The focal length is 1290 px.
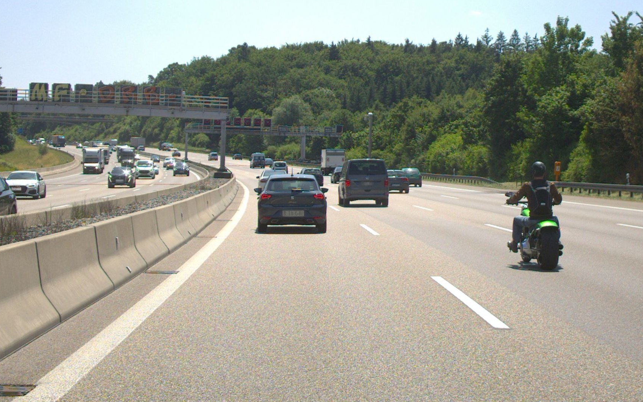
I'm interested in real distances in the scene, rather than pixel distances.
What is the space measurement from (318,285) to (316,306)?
2.49m

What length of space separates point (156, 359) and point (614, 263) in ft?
39.3

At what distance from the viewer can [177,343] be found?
37.0ft

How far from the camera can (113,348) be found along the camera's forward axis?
10.9 metres

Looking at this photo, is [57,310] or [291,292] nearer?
[57,310]

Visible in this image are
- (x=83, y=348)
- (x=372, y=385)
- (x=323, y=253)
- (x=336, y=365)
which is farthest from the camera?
(x=323, y=253)

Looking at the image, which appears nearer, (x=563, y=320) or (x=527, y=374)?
(x=527, y=374)

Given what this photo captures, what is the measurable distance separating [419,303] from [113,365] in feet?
17.8

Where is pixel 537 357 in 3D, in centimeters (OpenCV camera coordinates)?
(174, 126, 1046)

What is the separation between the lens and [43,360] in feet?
33.6

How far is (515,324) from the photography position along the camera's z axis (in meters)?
12.6

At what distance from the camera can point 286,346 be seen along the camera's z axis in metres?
11.1

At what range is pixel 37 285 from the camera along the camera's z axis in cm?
1214

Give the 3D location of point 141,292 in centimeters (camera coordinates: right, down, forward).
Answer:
(-220, 111, 1584)

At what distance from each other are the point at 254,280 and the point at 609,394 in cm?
913

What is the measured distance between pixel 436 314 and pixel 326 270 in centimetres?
571

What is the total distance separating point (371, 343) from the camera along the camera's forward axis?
11232 millimetres

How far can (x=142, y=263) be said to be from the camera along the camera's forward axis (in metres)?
18.4

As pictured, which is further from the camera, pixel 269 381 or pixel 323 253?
pixel 323 253

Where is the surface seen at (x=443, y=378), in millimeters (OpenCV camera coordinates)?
(901, 1296, 9557)

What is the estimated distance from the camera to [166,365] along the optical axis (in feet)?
33.4

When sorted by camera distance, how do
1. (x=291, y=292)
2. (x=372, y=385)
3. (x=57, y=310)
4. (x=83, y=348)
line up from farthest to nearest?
(x=291, y=292)
(x=57, y=310)
(x=83, y=348)
(x=372, y=385)

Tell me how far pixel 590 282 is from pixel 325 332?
21.1 feet
